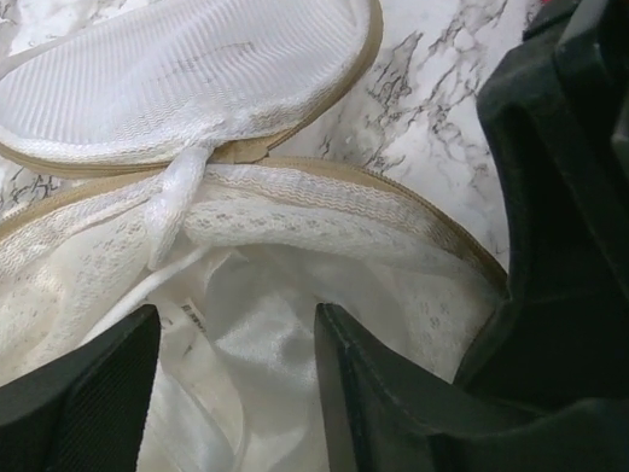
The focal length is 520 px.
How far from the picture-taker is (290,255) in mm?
144

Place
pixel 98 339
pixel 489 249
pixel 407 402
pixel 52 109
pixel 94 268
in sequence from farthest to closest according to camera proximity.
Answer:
pixel 489 249 → pixel 52 109 → pixel 94 268 → pixel 98 339 → pixel 407 402

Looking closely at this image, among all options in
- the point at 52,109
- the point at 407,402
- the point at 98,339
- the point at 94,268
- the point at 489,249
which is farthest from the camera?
the point at 489,249

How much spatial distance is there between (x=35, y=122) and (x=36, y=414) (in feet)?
0.358

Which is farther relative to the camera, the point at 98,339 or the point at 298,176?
the point at 298,176

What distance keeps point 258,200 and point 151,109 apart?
0.047 meters

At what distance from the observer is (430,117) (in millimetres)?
253

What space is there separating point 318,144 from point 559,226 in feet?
0.564

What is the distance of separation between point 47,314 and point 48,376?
4.9 cm

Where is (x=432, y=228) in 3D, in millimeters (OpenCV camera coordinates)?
(28, -2, 129)

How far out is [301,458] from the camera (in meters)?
0.163

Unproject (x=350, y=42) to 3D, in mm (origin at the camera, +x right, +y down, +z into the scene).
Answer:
(10, -58, 160)

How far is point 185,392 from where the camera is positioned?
0.156 metres

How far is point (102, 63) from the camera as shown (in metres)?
0.162

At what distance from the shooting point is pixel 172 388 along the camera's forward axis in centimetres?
15.5

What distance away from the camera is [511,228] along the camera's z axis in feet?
0.307

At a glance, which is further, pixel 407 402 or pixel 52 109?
pixel 52 109

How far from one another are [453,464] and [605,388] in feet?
0.263

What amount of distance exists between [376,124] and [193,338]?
0.475 ft

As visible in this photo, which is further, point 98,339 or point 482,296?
point 482,296

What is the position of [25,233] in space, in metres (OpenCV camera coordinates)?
(-0.074, -0.001, 0.127)

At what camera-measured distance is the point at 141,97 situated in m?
0.151

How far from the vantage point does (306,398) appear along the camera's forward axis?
0.159m
